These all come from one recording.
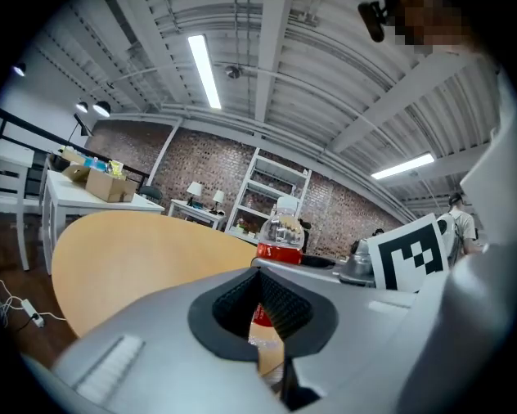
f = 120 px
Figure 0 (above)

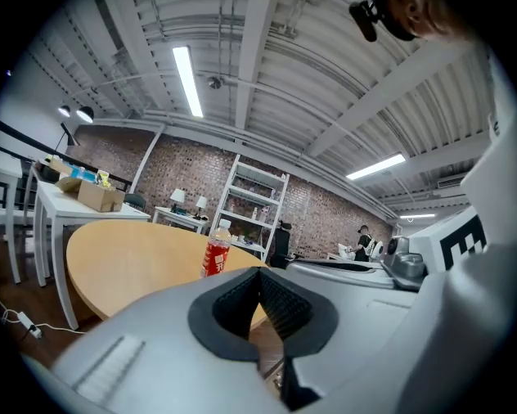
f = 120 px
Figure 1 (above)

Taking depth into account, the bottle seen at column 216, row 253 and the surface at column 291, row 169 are 292 centimetres apart.
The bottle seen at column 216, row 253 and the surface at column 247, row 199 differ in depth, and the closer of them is the bottle seen at column 216, row 253.
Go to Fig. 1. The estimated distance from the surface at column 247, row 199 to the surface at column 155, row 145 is 262 centimetres.
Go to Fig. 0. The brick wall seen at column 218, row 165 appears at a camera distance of 246 centimetres.
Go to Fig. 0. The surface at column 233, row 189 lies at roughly 246 centimetres from the camera.
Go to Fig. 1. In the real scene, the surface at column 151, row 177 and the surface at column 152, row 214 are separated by 83 centimetres, point to point.
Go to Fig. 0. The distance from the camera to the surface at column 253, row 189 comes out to 245 centimetres.
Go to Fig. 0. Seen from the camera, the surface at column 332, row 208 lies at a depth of 259 centimetres.
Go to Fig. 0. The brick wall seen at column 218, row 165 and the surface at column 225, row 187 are 52 centimetres apart.
